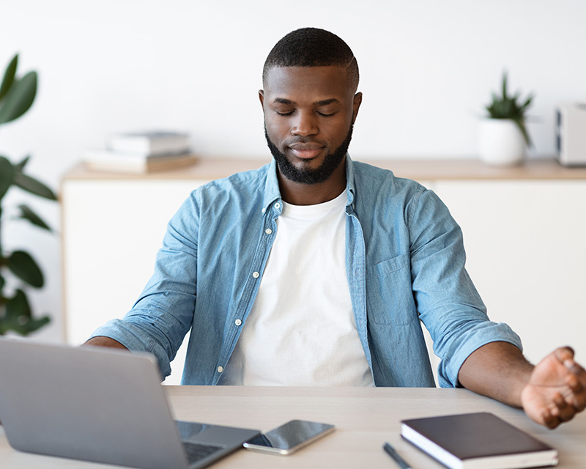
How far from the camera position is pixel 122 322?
1366 mm

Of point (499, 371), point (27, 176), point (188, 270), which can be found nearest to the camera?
point (499, 371)

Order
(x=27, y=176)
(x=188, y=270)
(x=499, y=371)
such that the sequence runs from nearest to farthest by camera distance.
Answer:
(x=499, y=371)
(x=188, y=270)
(x=27, y=176)

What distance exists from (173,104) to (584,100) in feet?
5.22

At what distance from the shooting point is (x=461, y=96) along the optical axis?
2.87 metres

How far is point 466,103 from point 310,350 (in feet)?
5.49

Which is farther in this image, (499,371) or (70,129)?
(70,129)

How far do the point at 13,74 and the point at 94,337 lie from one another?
1.60 meters

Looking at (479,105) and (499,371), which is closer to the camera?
(499,371)

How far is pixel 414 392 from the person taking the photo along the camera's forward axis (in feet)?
4.07

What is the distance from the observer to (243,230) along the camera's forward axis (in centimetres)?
158

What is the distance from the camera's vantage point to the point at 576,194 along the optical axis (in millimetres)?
2539

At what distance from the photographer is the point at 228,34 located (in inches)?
113

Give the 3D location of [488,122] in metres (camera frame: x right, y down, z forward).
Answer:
(0.71, -0.41, 2.71)

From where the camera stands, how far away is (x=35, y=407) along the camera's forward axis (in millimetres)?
975

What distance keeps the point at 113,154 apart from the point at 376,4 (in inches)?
44.4

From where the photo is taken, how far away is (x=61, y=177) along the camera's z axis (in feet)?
8.54

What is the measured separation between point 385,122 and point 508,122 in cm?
47

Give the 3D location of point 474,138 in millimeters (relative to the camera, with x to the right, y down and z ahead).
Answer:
(704, -371, 2900)

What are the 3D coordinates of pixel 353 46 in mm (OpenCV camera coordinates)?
(231, -718, 2852)

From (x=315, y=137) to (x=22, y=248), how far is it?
188 cm

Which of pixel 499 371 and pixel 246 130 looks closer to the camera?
pixel 499 371

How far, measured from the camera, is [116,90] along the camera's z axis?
9.55ft
